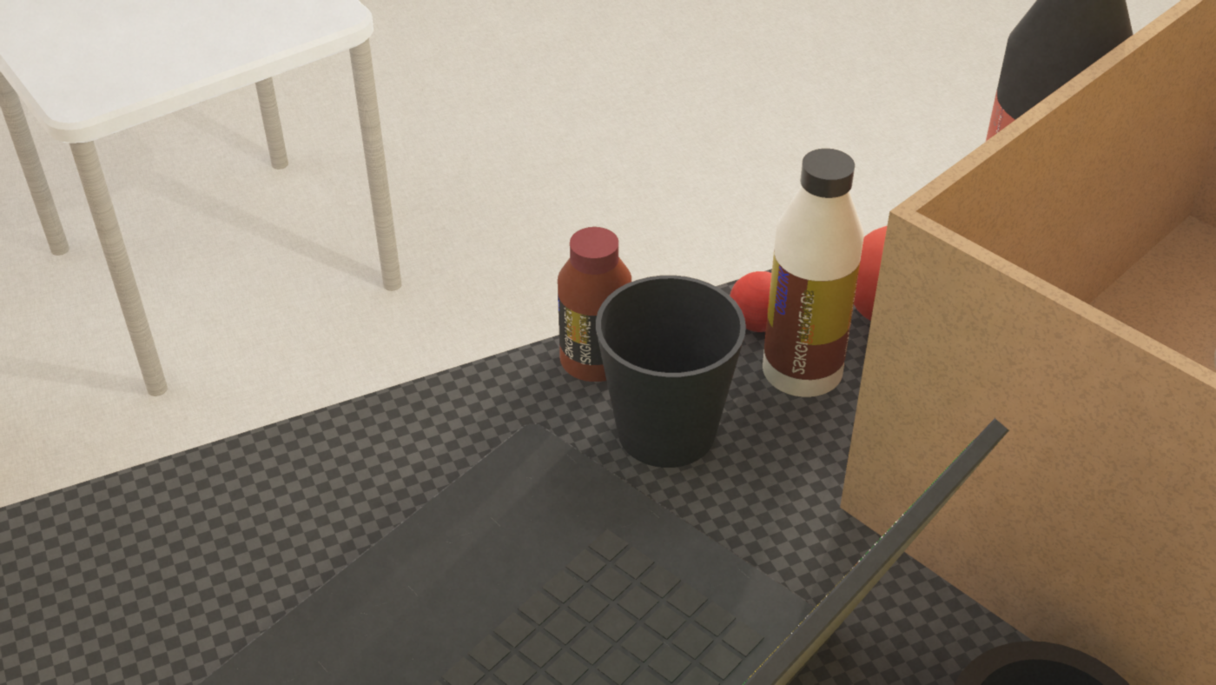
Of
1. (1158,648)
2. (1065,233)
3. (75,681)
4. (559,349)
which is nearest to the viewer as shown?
(1158,648)

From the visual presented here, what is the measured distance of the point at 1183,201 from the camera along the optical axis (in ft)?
3.312

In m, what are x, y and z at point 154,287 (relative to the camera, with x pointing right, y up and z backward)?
(-0.691, 0.084, -2.193)

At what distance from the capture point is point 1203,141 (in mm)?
974

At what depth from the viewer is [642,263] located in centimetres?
223.0

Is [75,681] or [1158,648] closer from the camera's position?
[1158,648]

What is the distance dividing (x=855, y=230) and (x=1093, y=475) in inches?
8.59

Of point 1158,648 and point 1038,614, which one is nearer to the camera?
point 1158,648

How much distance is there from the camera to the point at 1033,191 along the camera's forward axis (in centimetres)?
79.3

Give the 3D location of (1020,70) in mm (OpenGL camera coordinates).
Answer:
(244, 161, -852)

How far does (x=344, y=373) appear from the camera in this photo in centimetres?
205.7

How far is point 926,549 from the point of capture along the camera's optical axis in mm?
806

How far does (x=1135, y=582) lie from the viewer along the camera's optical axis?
69.8 centimetres

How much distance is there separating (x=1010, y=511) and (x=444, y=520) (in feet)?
1.024

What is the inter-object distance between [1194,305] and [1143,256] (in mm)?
55

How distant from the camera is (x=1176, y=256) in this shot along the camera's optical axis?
100.5 centimetres

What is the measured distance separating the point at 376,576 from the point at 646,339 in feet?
0.713
